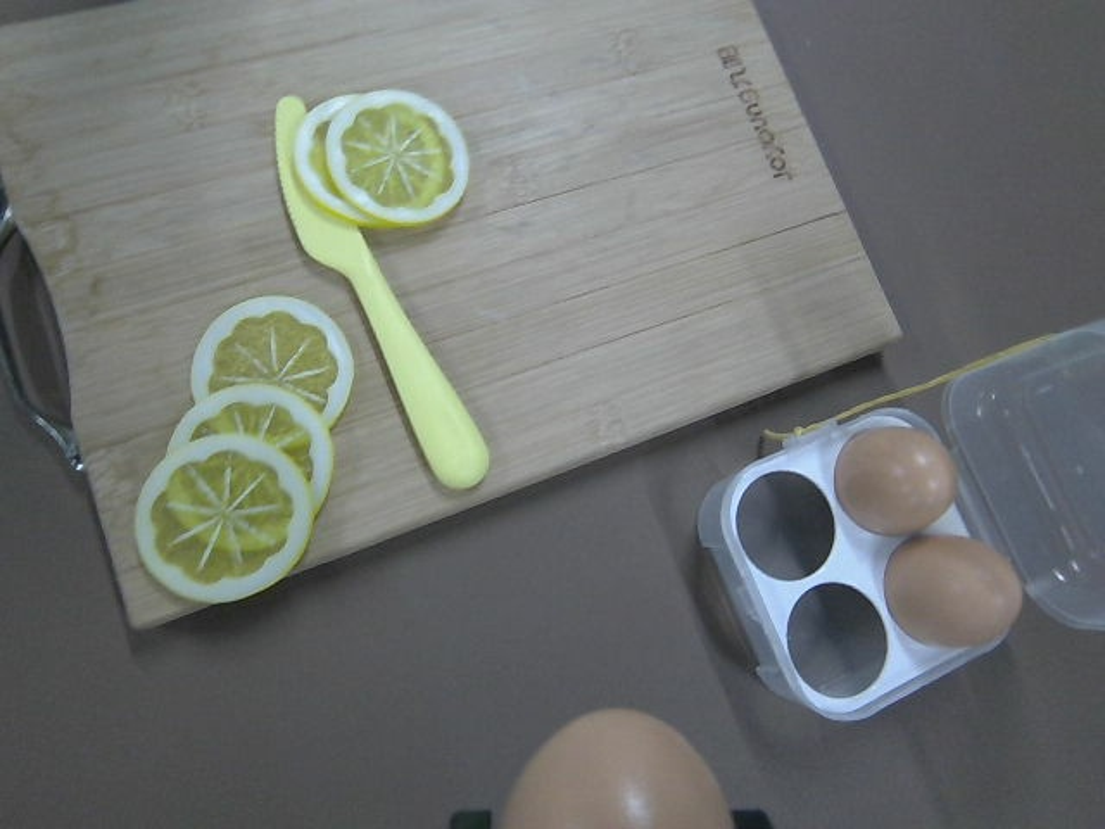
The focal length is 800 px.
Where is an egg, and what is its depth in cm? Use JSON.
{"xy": [953, 588], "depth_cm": 30.0}
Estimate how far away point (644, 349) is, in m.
0.34
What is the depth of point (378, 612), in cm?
31.2
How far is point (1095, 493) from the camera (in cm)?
29.8
